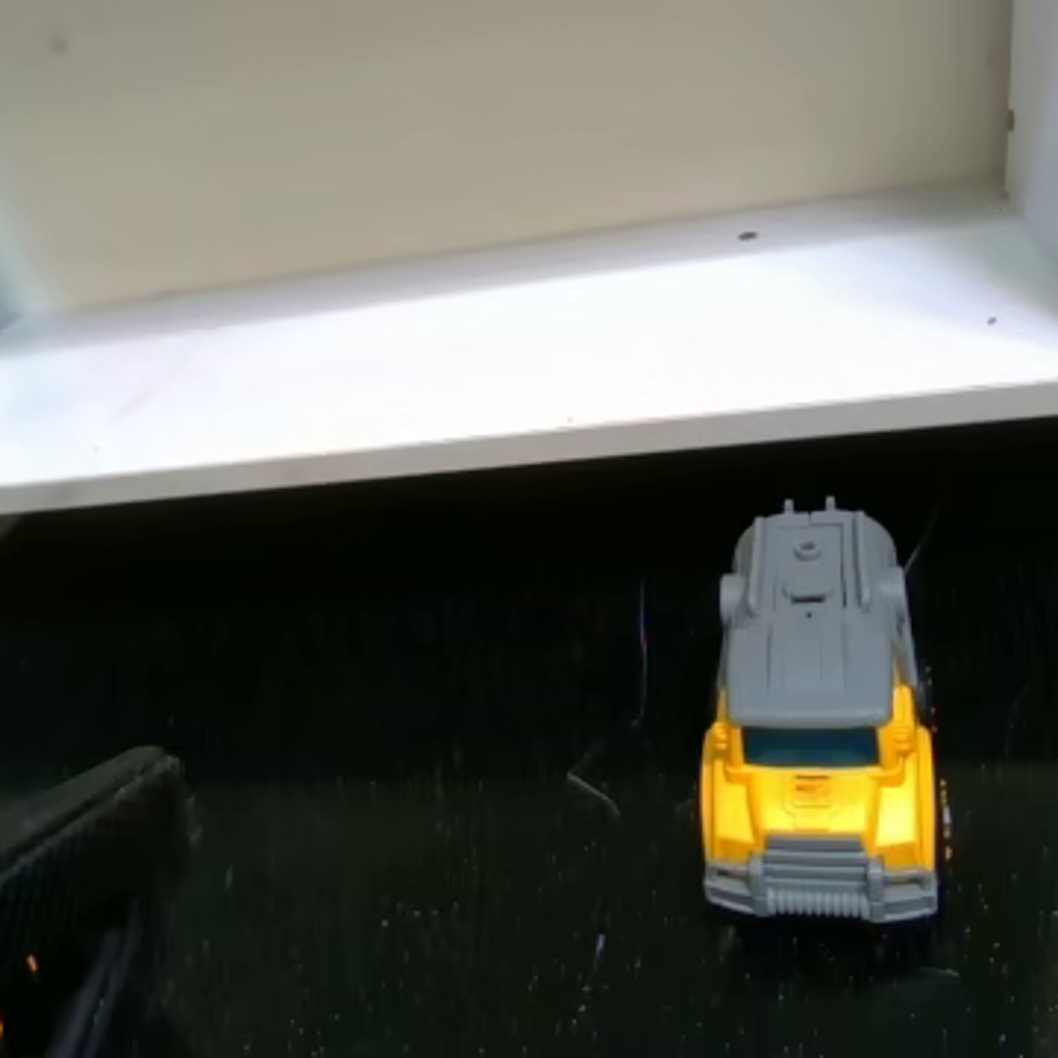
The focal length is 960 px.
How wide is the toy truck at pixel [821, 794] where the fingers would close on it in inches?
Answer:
~1.9 in
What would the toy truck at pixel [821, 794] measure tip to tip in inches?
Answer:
~4.2 in
